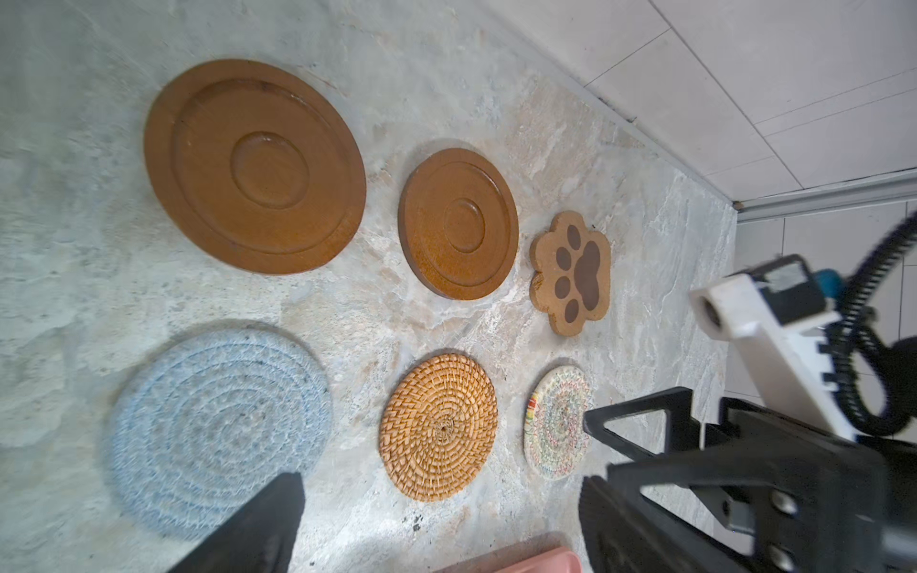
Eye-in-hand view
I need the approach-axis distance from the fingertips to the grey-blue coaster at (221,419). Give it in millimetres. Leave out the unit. 73
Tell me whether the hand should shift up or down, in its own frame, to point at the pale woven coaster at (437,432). down
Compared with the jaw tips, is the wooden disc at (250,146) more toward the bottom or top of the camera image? top
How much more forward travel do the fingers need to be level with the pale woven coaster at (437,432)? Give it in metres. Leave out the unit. 0.123
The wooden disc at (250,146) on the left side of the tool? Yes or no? yes
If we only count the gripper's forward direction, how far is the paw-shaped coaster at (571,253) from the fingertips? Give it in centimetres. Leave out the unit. 25.1
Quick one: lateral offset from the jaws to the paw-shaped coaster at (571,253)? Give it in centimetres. right: 13.4
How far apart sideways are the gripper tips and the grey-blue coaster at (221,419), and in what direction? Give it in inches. left: 4.8
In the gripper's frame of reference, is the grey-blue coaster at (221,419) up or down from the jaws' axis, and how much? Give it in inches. down: 1.8
